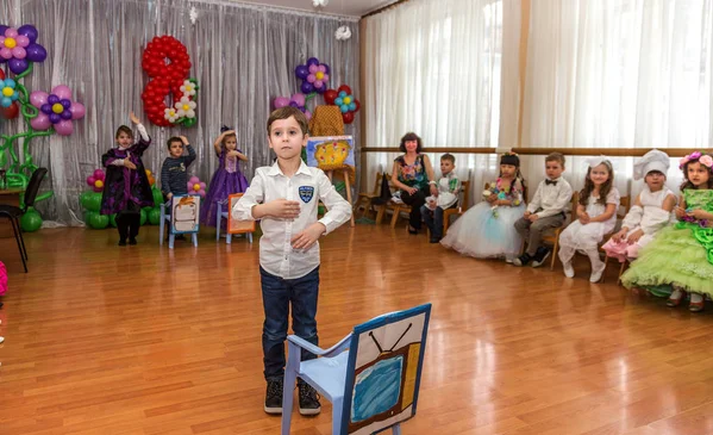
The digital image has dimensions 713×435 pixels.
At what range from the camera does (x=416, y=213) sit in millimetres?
6816

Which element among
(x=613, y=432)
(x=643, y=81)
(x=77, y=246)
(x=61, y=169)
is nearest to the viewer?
(x=613, y=432)

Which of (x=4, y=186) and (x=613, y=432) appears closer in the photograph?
(x=613, y=432)

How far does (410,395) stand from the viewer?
1.85m

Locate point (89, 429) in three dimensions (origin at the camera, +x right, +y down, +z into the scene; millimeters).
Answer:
(-965, 767, 2110)

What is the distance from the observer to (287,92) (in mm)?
8462

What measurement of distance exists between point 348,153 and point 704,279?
16.3 ft

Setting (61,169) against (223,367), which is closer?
(223,367)

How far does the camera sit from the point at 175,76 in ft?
24.4

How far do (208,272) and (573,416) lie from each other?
3.23 meters

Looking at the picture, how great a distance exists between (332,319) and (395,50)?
5.65m

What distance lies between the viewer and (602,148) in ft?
16.7

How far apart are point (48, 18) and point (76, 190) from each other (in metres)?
2.12

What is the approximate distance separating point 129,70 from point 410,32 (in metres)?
3.72

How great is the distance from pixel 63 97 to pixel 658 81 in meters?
6.31

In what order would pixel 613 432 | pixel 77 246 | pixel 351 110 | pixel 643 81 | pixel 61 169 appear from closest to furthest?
pixel 613 432
pixel 643 81
pixel 77 246
pixel 61 169
pixel 351 110

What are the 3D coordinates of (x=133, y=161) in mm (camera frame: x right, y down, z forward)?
(-2252, -566, 5897)

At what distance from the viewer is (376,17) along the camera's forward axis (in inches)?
340

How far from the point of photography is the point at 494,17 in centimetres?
630

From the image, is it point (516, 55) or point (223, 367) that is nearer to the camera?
point (223, 367)

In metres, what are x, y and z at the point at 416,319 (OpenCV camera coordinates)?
(0.18, 0.31, 1.76)

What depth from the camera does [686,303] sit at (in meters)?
3.91

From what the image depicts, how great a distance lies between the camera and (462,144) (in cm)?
692
